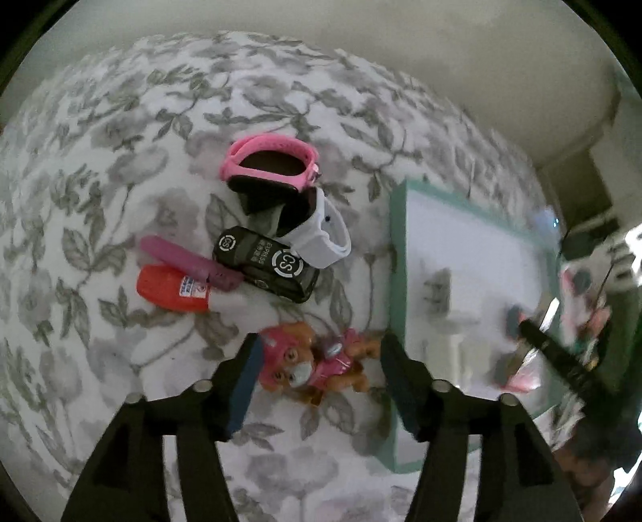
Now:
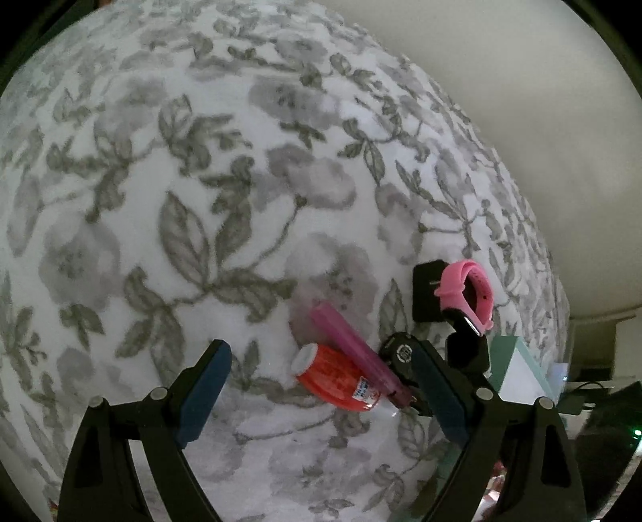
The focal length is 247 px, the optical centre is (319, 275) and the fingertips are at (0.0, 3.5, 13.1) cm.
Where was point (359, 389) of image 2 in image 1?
[183, 286]
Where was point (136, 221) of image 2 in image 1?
[52, 255]
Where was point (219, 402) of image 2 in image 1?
[112, 342]
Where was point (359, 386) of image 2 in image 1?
[183, 284]
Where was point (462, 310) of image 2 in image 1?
[240, 175]
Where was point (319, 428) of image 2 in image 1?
[188, 342]
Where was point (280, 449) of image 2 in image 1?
[166, 370]
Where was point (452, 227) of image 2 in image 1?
[274, 126]
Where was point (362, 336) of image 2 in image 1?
[190, 247]
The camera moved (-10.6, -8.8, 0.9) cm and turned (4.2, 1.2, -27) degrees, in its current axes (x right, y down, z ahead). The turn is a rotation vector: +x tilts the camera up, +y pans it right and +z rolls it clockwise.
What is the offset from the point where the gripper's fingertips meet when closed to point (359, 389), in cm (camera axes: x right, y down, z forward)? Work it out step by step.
In image 1: (183, 286)
Lens distortion: too large to triangulate
Depth by eye ≈ 12.8 cm
Right of the camera ≈ 2.2 cm
Down from the camera ≈ 6.4 cm
Offset = (right, down, depth) − fingertips = (2.2, 6.4, 12.8) − (0.0, 3.5, 13.1) = (2.2, 2.9, -0.3) cm
Would the fingertips close on that exact spot? no
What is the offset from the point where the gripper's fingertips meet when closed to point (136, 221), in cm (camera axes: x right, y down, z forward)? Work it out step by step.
In image 1: (52, 255)
Lens distortion: too large to triangulate
Depth by eye ≈ 11.3 cm
Right of the camera ≈ -10.8 cm
Down from the camera ≈ -3.2 cm
Offset = (right, down, depth) − fingertips = (-10.8, -3.2, 11.3) − (0.0, 3.5, 13.1) = (-10.8, -6.7, -1.8) cm
Would the fingertips close on that exact spot? no
